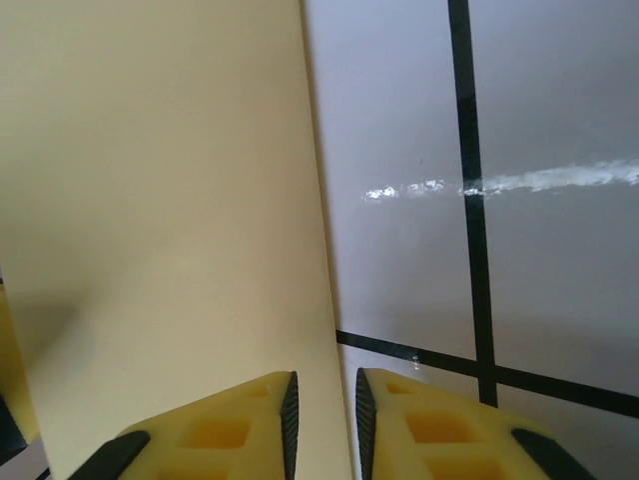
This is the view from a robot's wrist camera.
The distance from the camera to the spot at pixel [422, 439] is 71 millimetres.
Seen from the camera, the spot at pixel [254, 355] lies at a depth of 102 millimetres.
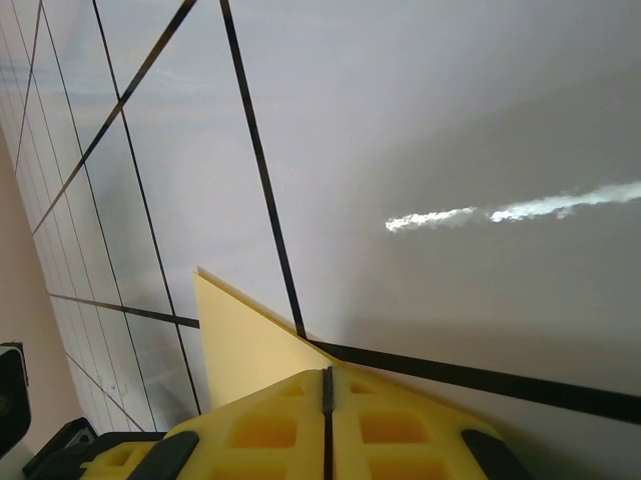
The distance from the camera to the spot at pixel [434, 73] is 61 millimetres.
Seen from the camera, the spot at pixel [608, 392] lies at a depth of 53 millimetres.
